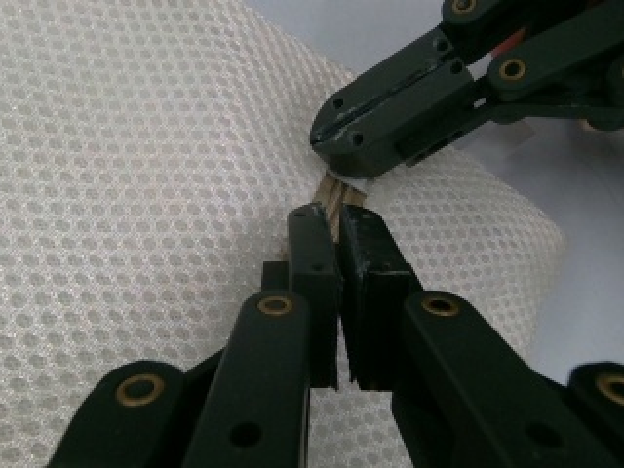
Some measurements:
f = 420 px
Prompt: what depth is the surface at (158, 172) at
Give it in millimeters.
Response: The surface at (158, 172) sits about 103 mm away.

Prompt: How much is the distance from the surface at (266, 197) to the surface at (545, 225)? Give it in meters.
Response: 0.091 m

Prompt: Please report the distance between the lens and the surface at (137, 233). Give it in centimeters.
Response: 9.7 cm or so.

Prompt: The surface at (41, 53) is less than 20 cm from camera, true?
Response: yes

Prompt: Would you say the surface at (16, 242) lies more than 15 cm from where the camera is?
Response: no

